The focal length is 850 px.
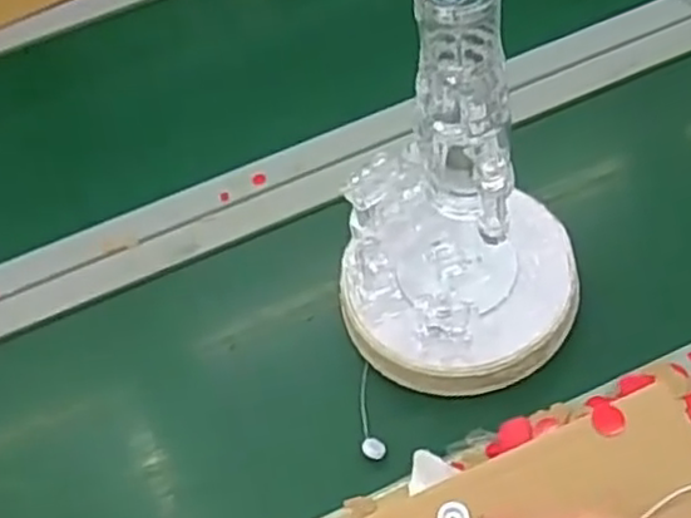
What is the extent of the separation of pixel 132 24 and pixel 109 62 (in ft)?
0.178

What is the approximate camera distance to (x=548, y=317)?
0.727m

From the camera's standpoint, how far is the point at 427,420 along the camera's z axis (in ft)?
2.389

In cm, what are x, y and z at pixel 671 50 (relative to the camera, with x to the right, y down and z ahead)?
(37.5, -23.6, 97.7)

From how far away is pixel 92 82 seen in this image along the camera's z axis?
112.5 cm

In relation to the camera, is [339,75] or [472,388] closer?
[472,388]

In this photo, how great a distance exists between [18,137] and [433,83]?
2.353 ft

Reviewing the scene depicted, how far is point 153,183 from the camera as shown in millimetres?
1178

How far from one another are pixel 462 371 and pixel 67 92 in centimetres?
66.4

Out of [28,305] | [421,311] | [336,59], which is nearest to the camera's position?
[421,311]

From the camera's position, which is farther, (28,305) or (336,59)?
(336,59)

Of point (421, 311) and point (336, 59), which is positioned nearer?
point (421, 311)

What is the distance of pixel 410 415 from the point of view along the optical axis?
734 millimetres

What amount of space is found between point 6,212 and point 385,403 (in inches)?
25.05

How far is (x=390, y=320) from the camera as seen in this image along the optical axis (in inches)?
29.23

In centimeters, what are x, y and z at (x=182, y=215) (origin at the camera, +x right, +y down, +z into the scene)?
(-15.9, -4.0, 88.5)

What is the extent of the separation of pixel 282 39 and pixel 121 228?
0.383m

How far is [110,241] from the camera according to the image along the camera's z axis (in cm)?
87.1

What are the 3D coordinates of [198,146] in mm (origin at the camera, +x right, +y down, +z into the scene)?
(-188, -143, 1177)

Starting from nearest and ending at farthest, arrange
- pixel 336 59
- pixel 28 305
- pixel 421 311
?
pixel 421 311, pixel 28 305, pixel 336 59

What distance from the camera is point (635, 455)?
337 millimetres

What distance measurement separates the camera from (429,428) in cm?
72.4

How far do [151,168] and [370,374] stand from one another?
21.11 inches
